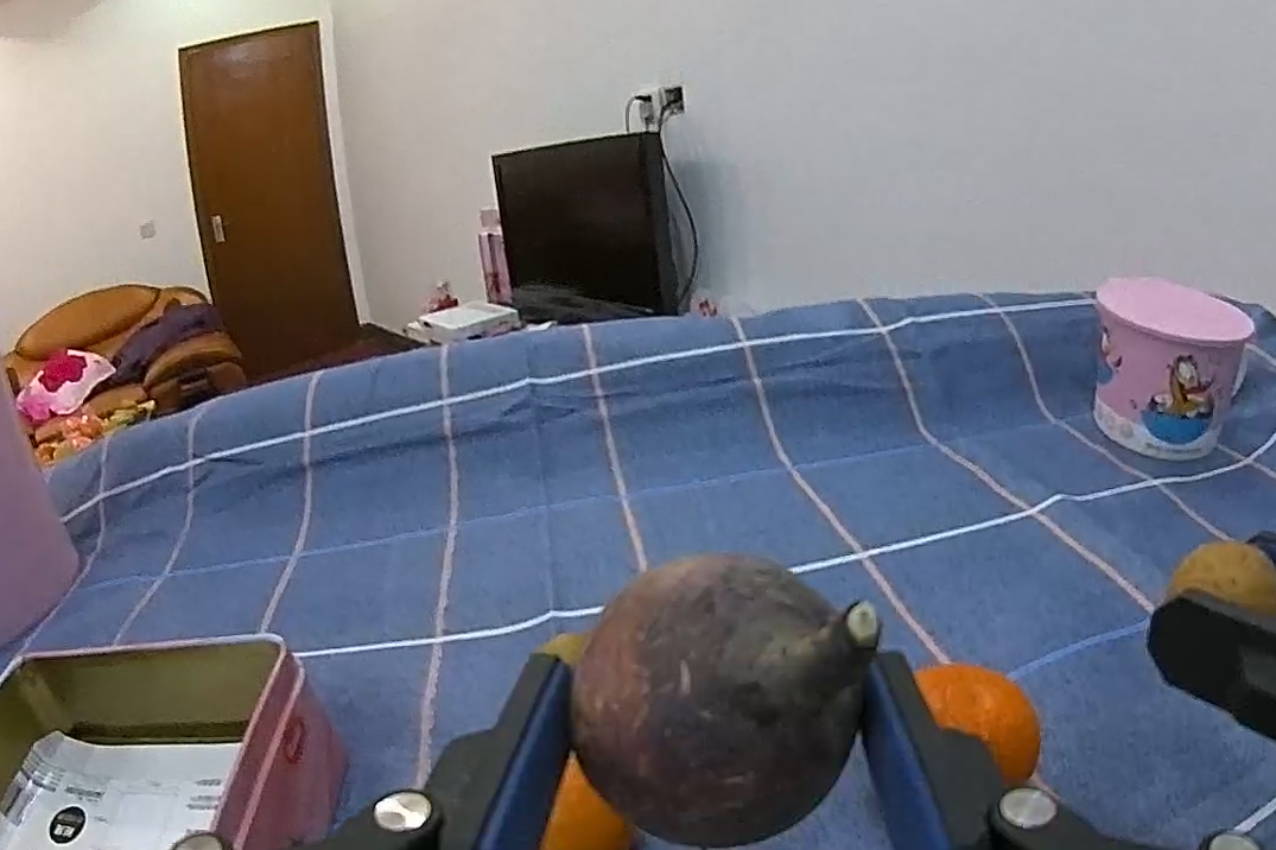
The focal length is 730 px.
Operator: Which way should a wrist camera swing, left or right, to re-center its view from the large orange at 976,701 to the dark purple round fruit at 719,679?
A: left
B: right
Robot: A: left
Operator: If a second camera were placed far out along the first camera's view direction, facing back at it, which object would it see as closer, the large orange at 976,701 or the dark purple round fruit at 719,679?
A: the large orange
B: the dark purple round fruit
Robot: A: the large orange
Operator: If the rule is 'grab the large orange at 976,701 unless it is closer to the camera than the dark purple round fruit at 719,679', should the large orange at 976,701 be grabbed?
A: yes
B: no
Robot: A: yes
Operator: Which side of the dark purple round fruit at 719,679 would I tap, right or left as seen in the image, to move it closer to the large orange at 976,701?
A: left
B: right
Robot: A: left
